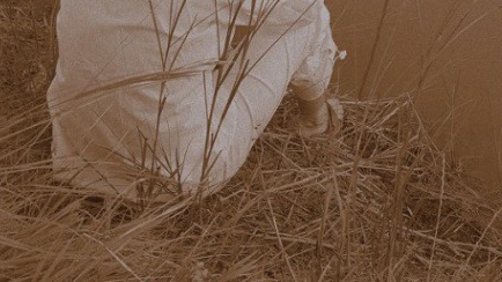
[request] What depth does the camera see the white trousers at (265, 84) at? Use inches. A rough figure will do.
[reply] Its depth is about 113 in.
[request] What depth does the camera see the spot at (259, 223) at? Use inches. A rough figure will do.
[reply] Its depth is about 108 in.
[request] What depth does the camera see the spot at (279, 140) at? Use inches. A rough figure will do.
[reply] Its depth is about 124 in.
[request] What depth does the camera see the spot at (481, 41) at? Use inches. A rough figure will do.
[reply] Its depth is about 140 in.
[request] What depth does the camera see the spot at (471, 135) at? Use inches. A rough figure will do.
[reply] Its depth is about 132 in.
